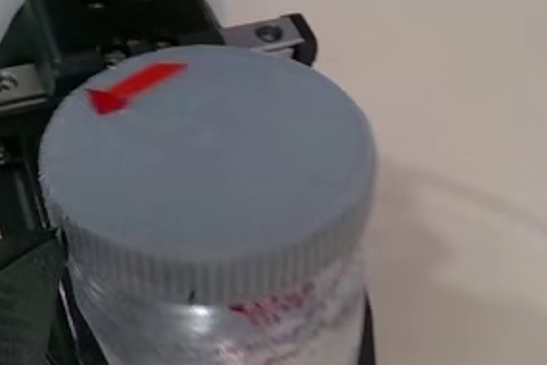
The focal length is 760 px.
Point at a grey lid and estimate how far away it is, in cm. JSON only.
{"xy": [217, 191], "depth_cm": 10.3}
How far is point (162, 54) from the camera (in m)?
0.12
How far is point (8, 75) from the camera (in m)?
0.15
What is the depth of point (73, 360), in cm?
13.1
